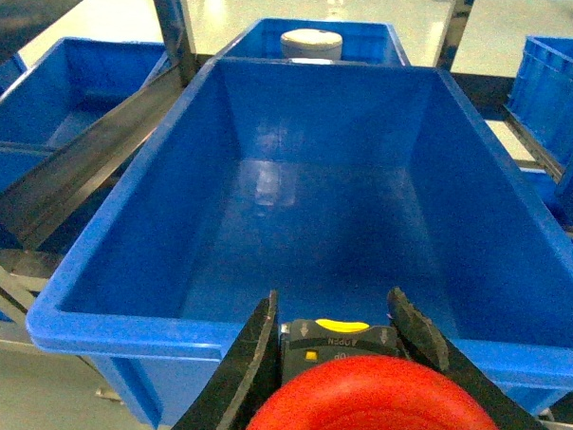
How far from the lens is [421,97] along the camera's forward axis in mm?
578

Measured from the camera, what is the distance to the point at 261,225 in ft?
1.796

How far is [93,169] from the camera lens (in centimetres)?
67.5

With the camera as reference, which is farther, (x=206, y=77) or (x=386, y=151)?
(x=386, y=151)

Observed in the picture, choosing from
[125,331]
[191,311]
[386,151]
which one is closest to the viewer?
[125,331]

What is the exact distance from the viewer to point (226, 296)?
0.448 meters

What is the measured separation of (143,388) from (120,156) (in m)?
0.570

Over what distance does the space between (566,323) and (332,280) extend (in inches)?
10.24

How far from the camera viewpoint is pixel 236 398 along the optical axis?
2.49 inches

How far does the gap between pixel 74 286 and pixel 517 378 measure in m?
0.260

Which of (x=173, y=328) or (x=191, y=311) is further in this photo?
(x=191, y=311)

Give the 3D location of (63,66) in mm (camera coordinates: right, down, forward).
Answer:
(-641, -426, 1120)

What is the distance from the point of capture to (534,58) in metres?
0.852

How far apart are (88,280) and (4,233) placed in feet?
1.013

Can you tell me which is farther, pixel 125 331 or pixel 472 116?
pixel 472 116

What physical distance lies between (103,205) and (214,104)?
0.301 metres

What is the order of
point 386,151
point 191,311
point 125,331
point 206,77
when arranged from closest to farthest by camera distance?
point 125,331 → point 191,311 → point 206,77 → point 386,151

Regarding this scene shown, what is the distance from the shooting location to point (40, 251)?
51.7cm

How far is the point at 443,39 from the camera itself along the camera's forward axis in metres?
0.796

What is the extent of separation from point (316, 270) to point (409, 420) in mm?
421

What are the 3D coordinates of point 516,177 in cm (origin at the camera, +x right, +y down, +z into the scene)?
(20.9, -3.4, 33.9)

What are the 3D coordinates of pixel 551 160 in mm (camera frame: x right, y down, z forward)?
(530, -109, 744)

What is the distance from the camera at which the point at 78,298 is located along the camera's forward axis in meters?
0.240
